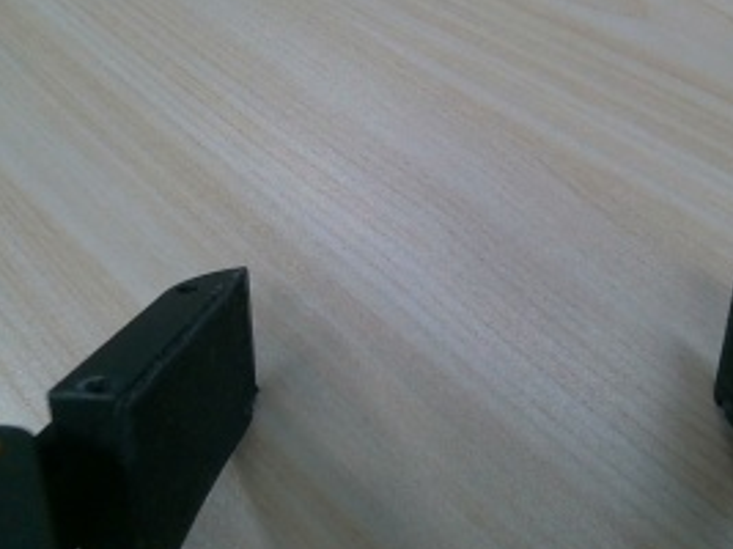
Prompt: Distance from camera: which is greater, the point at (435, 300) or the point at (155, 487)?
Response: the point at (435, 300)

Prompt: Distance from camera: which is greater, the point at (712, 149) or the point at (141, 377)?
Response: the point at (712, 149)

Prompt: Work out how far the point at (64, 369) is from the camera's viewpoint. Roughly is fine.
Response: around 11 centimetres

